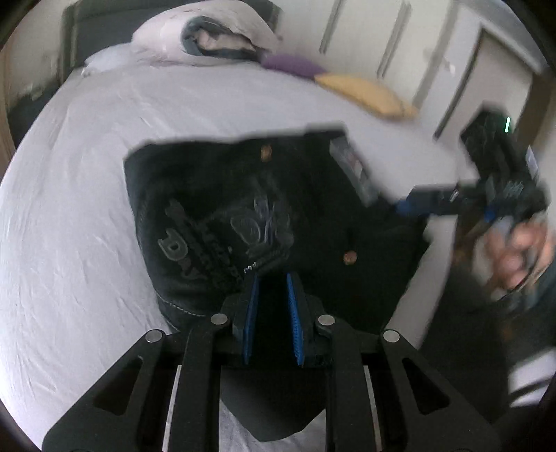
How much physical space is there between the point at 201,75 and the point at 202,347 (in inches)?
28.70

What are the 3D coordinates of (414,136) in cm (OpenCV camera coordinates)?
(55.7, -36.5, 67.3)

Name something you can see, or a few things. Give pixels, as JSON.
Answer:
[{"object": "white bed sheet", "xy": [87, 209]}]

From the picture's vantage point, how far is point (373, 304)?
13.7cm

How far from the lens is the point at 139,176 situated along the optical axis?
14.8 centimetres

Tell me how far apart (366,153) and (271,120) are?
189 mm

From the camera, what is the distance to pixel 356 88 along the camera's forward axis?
754mm

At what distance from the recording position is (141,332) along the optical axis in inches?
4.18

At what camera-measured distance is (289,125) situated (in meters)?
0.351

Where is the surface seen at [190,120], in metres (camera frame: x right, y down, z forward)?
(-0.132, -0.166, 0.283)

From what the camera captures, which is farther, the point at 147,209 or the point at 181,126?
the point at 181,126

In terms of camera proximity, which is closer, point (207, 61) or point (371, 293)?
point (371, 293)

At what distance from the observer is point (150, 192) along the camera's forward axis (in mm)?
136

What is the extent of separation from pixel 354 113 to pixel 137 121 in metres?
0.593

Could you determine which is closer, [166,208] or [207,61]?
[166,208]

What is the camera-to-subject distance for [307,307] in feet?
0.286

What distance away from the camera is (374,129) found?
52.1cm

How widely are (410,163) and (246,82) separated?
515 millimetres
